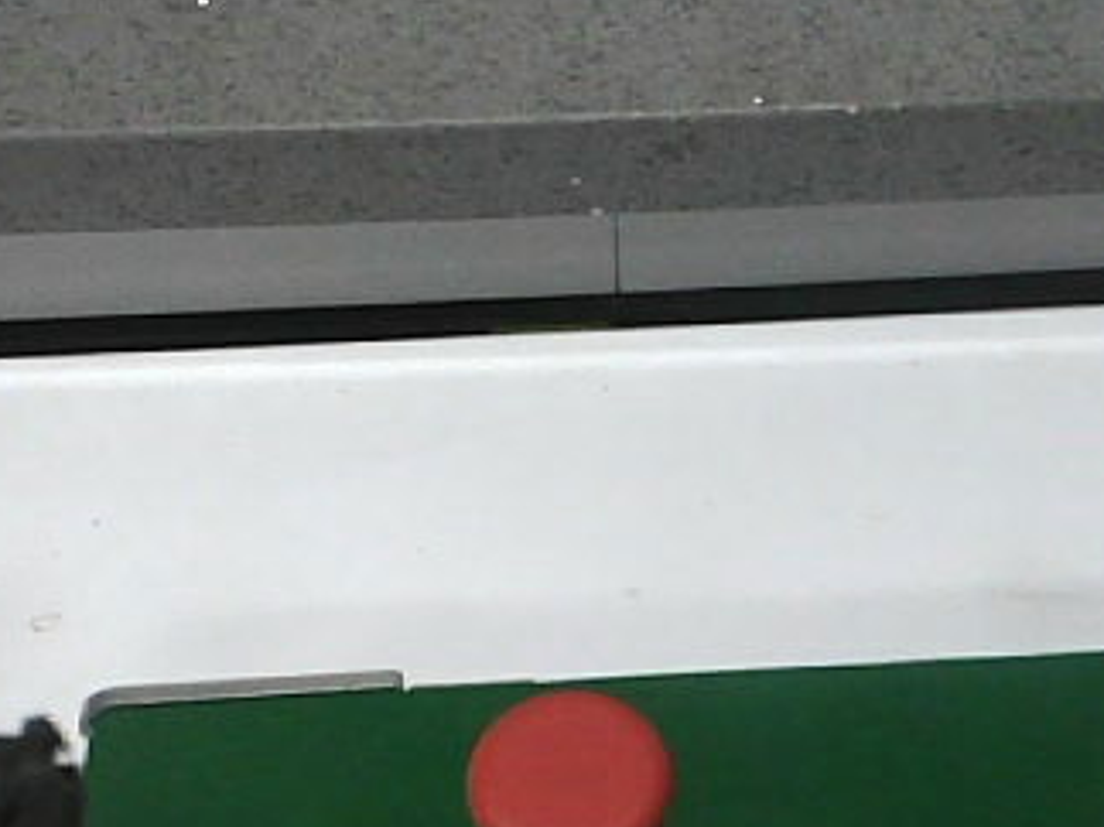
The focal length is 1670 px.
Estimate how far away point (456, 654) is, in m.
0.502
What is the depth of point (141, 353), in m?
0.592
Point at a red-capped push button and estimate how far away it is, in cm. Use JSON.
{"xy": [575, 774], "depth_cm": 31.5}
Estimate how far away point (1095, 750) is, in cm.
39.5
